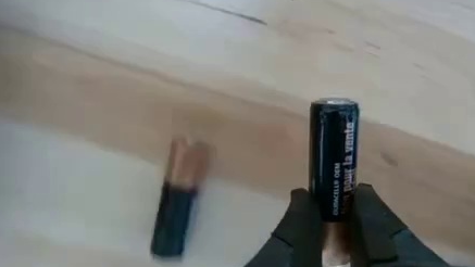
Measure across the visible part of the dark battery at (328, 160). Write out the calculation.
Actual size ≈ 1.2 cm
Endpoints: (310, 160), (356, 160)
Size in pixels = 356 − 310 = 46 px
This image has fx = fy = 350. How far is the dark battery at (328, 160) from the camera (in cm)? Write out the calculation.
Depth = focal length × actual size ÷ size in pixels = 350 × 1.2 ÷ 46 = 9.1 cm
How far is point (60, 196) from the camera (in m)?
0.14
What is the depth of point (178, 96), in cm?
13.7
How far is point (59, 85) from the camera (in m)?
0.13
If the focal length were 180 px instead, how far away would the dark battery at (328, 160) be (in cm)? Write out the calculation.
Depth = focal length × actual size ÷ size in pixels = 180 × 1.2 ÷ 46 = 4.7 cm
